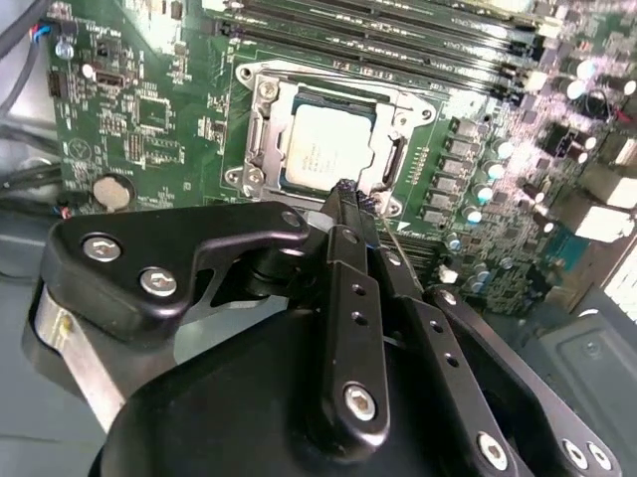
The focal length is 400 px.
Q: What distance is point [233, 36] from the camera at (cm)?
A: 18 centimeters
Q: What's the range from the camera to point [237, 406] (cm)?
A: 6 centimeters
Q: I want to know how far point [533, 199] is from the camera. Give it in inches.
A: 8 inches
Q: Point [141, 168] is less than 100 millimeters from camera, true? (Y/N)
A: N
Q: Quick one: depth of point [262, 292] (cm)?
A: 11 centimeters
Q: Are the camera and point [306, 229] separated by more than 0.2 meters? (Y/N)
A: N
